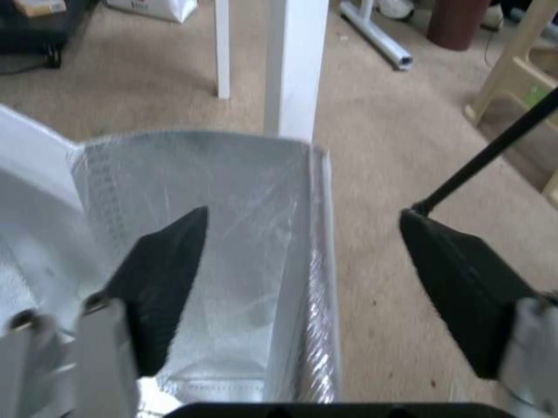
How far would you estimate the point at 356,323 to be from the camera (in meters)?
0.406

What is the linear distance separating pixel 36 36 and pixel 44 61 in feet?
0.250

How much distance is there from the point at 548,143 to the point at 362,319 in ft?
2.527

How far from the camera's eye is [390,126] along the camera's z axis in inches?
29.39

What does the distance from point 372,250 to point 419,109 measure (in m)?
0.505

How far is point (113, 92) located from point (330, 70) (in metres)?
0.639

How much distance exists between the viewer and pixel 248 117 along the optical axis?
71.0cm

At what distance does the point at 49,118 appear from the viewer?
62.9cm

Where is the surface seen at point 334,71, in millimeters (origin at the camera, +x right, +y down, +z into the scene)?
(181, -350, 922)

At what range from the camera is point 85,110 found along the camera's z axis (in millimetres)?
661

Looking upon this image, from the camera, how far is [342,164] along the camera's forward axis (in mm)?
627

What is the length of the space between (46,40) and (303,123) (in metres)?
0.842

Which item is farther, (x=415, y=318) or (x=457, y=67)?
(x=457, y=67)

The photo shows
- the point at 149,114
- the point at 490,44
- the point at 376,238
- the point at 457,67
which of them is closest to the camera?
the point at 376,238

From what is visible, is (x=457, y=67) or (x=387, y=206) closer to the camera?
(x=387, y=206)

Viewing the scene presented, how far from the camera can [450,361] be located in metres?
0.385

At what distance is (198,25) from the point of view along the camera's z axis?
1052mm

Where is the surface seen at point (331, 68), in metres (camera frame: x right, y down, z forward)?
(0.173, -0.361, 0.933)

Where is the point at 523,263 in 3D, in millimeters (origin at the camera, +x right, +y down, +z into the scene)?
(438, 68, 501)

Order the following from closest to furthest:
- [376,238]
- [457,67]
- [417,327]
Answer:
[417,327] → [376,238] → [457,67]

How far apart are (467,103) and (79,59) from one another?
117.2 cm

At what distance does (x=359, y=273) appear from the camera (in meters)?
0.456

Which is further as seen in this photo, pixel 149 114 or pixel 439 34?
pixel 439 34
